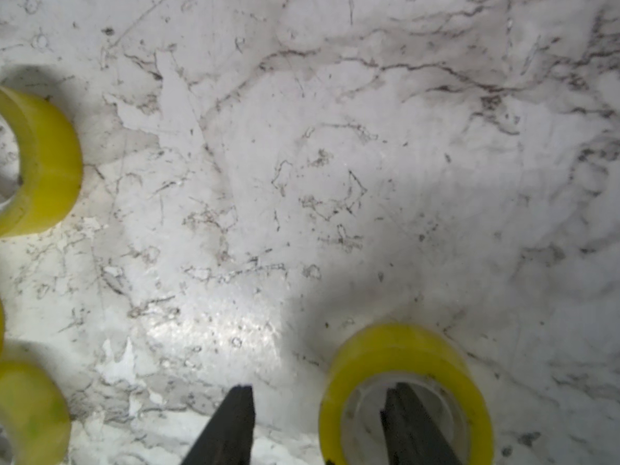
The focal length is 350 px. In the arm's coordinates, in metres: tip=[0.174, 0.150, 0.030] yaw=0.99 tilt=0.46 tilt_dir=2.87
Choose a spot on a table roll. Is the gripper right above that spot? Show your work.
Table roll: pixel (406, 345)
Spot straight below the gripper: (322, 412)
Offset right in the picture ≈ 0.022 m
Offset up in the picture ≈ 0.017 m
Picture right, in the arm's axes = (cos(yaw), sin(yaw)) = (cos(0.99), sin(0.99)) = (0.549, 0.836)
Picture up, in the arm's axes = (-sin(yaw), cos(yaw)) = (-0.836, 0.549)
Move = offset right × picture right + offset up × picture up = 0.022 × (0.549, 0.836) + 0.017 × (-0.836, 0.549) = (-0.002, 0.028) m
Goal = tip + move = (0.174, 0.150) + (-0.002, 0.028) = (0.172, 0.178) m
Distance to move = √((-0.002)² + 0.028²) = 0.028 m
Lined up (within 0.02 m)? 0.028 ≥ 0.02, so no
